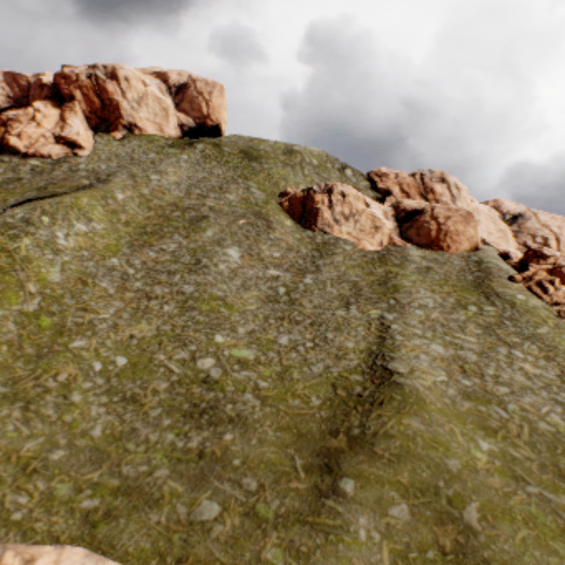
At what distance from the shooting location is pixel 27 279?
41.4 metres

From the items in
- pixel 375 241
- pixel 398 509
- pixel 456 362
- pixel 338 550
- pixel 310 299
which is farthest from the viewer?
pixel 375 241

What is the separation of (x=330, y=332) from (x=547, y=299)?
22706mm

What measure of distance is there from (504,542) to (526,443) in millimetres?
8290

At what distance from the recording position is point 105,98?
79.2 meters

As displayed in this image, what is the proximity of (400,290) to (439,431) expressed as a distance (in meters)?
20.4

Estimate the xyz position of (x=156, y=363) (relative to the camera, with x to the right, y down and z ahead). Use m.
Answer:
(-8.39, 5.42, 36.78)

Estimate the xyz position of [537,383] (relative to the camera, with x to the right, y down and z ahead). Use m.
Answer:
(17.87, 7.00, 36.29)

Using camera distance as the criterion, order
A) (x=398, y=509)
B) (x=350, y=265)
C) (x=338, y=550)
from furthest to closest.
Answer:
(x=350, y=265) → (x=398, y=509) → (x=338, y=550)

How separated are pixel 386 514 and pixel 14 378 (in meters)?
23.3

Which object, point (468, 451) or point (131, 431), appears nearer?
point (468, 451)

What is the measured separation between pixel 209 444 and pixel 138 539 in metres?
6.58

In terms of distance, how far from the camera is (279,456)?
28166 mm

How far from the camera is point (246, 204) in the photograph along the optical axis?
65811 mm

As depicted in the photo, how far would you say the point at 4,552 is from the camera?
65.8 feet

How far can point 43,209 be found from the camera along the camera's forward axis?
4939 cm

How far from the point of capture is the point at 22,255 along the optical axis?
43267mm

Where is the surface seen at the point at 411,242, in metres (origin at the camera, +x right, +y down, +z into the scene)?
(15.25, -4.72, 60.94)

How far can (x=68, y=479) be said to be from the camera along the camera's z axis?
2706 centimetres

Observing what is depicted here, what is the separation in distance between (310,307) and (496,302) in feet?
55.1

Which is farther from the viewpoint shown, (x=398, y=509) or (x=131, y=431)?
(x=131, y=431)

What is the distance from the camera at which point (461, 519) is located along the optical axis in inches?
948

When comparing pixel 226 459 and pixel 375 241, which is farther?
pixel 375 241
